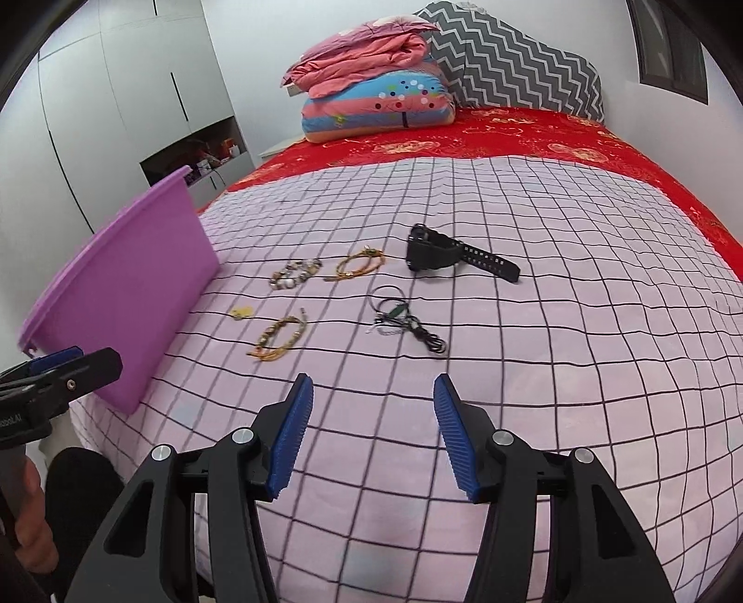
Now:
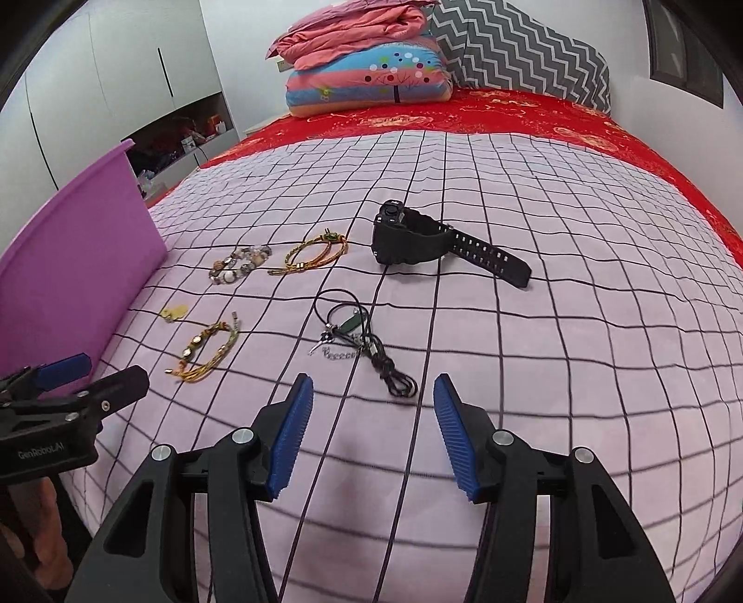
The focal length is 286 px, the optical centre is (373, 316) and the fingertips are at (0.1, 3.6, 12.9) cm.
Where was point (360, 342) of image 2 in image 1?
[404, 321]
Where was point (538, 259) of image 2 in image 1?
[527, 262]
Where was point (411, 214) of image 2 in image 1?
[432, 233]
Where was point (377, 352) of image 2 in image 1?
[418, 327]
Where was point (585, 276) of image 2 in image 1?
[563, 272]
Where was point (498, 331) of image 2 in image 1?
[497, 312]
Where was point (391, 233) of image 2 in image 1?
[420, 248]
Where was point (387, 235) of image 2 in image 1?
[418, 250]
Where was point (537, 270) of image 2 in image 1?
[526, 269]
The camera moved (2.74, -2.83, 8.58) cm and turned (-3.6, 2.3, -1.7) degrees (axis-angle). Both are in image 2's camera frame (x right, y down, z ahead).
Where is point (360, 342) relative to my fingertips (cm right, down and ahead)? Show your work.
Match in image 1: (404, 321)
Lens distortion: small
Corrected for the turn = (404, 321) rotated by (3.6, -2.3, 1.7) degrees = (393, 304)
Shift in y = 304 - 342 = -38 px
Pixels from centre = 304 - 316 = -12 px
Depth = (focal length × move down - pixels from centre × move ahead) / shift = (286 × (-2.83) - (-12) × 8.58) / (-38) = (-809.38 - (-102.96)) / (-38) = -706.42 / (-38) = 18.6 cm
Right of the camera = (x - centre x) × depth / focal length = (360 - 373) × 18.6 / 286 = -0.8 cm
Down from the camera = (y - centre y) × depth / focal length = (342 - 316) × 18.6 / 286 = 1.7 cm
Offset = (right, down, depth) - fingertips = (-0.8, 1.7, 18.6) - (0.1, 3.6, 12.9) = (-0.9, -1.9, 5.7) cm
Would closing now pinch that exact spot? no
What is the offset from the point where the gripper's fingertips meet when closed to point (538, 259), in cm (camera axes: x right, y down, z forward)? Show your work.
Match in image 1: (527, 262)
Lens distortion: too large to triangulate
Estimated depth ≈ 22.3 cm
Right of the camera ≈ 14.9 cm
Down from the camera ≈ -5.1 cm
Offset = (right, down, depth) - fingertips = (14.9, -5.1, 22.3) - (0.1, 3.6, 12.9) = (14.8, -8.7, 9.4) cm
Would closing now pinch that exact spot? no
